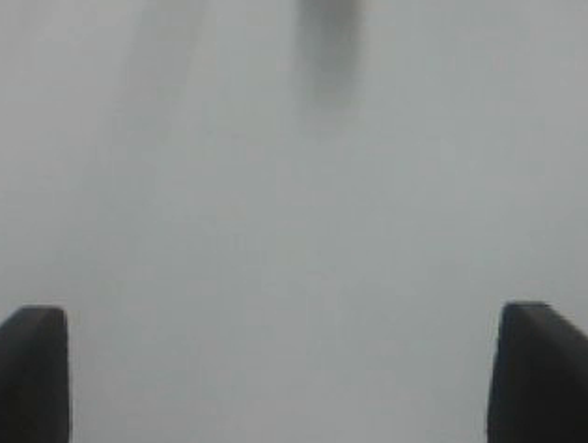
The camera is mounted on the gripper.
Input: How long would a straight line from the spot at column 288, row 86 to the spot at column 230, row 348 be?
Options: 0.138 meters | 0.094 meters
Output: 0.138 meters
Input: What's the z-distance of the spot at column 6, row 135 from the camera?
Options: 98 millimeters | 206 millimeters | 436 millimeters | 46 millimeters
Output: 436 millimeters
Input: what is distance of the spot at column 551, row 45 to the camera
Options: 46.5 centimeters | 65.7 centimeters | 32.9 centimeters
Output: 46.5 centimeters
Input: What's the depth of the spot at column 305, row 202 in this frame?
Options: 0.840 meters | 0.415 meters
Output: 0.415 meters
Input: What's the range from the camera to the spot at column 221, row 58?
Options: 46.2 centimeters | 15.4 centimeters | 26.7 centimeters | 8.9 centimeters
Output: 46.2 centimeters
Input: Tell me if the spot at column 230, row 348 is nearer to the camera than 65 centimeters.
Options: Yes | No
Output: Yes
